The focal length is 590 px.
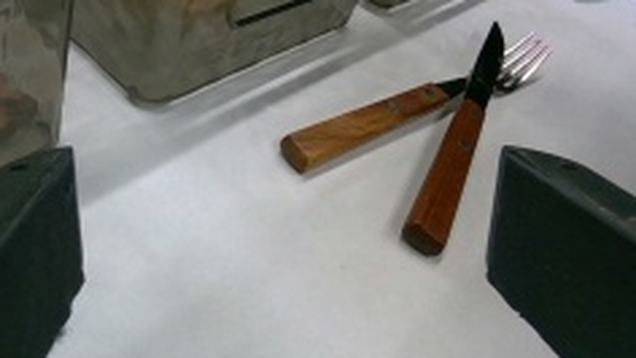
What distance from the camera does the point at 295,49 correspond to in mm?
294

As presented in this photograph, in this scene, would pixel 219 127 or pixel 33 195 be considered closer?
pixel 33 195

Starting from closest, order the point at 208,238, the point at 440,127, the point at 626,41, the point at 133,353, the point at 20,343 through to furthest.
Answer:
1. the point at 20,343
2. the point at 133,353
3. the point at 208,238
4. the point at 440,127
5. the point at 626,41

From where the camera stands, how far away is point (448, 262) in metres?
0.231

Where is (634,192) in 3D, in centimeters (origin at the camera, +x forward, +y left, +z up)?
(31.0, -15.3, -0.6)

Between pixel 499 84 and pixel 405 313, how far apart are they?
17.9 centimetres

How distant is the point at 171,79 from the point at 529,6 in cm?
31.8

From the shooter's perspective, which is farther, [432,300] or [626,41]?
[626,41]

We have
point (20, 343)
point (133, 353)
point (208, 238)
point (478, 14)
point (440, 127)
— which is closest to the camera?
point (20, 343)

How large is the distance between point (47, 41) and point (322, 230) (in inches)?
4.53

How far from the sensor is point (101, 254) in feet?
0.579

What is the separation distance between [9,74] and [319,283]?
0.118m

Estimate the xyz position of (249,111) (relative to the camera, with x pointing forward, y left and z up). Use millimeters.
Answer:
(248, 30, 29)

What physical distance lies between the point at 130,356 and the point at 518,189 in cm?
12.0

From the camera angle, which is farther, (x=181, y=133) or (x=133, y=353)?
(x=181, y=133)

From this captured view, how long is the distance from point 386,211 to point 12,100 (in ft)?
0.470

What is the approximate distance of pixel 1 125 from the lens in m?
0.164

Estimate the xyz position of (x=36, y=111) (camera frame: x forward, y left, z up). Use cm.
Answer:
(17.2, 8.8, 2.1)

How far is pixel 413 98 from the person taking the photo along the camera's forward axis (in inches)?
10.92

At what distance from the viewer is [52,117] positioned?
181mm

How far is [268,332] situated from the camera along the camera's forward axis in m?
0.181

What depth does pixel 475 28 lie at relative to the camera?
15.17 inches

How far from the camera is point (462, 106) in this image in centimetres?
28.7
